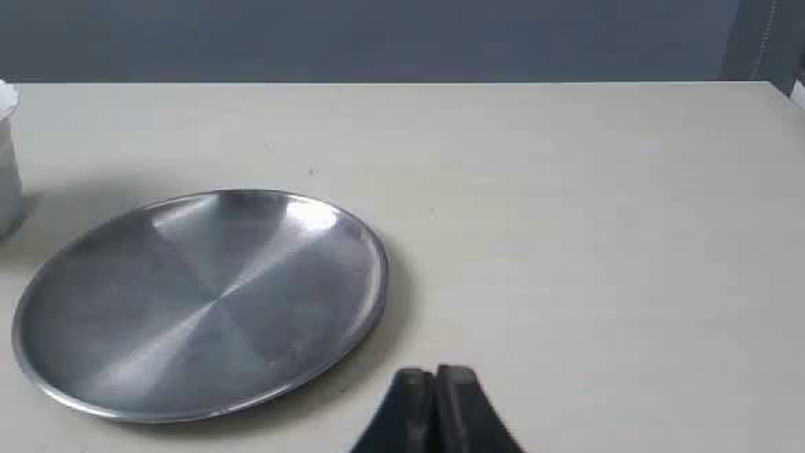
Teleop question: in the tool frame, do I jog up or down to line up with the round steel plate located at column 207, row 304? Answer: Go down.
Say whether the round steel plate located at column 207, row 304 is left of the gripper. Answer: yes
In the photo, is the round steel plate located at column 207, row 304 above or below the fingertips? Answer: In the photo, the round steel plate located at column 207, row 304 is above the fingertips.
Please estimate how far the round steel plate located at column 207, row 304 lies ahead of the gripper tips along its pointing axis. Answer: Something like 25.5 cm.
